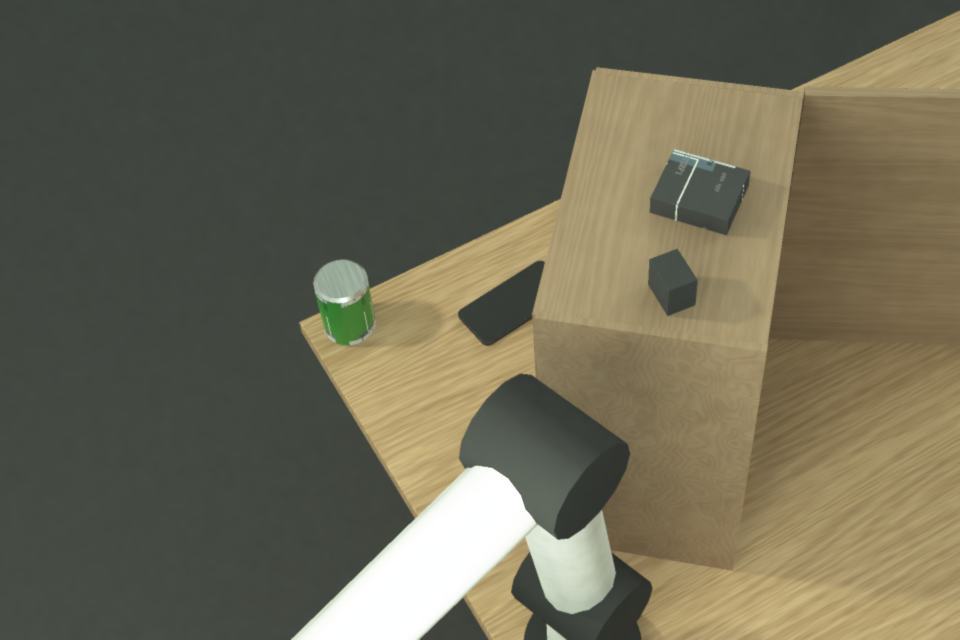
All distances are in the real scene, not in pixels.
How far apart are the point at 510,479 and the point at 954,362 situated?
37.26 inches

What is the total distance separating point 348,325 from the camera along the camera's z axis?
2.198 metres

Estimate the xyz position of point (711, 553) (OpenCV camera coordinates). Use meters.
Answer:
(0.288, 0.290, 1.981)

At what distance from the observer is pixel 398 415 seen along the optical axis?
2169 millimetres

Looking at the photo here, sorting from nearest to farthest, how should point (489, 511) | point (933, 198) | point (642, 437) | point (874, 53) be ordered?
point (489, 511) < point (642, 437) < point (933, 198) < point (874, 53)

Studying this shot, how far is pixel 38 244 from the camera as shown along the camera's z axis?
345.5 cm

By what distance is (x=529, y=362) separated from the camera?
2.207m

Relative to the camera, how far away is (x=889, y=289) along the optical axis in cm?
209.2

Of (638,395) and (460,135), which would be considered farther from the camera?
(460,135)

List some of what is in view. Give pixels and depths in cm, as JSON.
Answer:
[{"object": "phone", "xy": [503, 306], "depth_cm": 225.6}, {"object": "block", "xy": [672, 282], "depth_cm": 161.2}]

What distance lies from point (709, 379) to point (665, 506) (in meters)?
0.289

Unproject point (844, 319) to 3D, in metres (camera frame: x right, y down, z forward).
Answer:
(0.493, -0.001, 2.153)

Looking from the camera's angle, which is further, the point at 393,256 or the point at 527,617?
the point at 393,256

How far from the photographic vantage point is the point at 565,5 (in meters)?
3.789

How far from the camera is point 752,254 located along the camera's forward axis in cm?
168.2

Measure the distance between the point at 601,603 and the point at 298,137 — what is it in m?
2.058

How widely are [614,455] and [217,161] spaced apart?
7.451ft

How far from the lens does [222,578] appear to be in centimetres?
295.9
